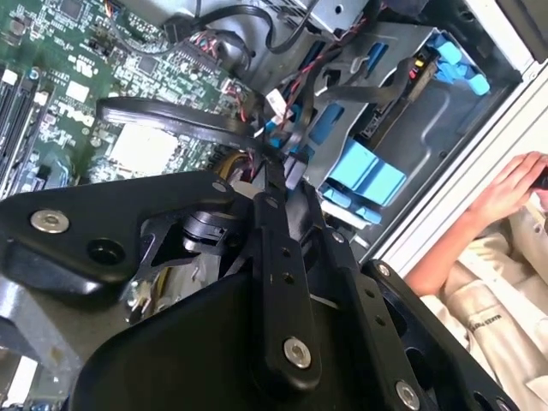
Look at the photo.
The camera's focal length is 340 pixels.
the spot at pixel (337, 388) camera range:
6.8 cm
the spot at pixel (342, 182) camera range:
21.2 cm
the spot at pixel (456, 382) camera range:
7.9 cm
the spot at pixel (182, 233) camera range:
10.4 cm
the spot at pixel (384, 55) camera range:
20.6 cm
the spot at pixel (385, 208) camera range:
24.9 cm
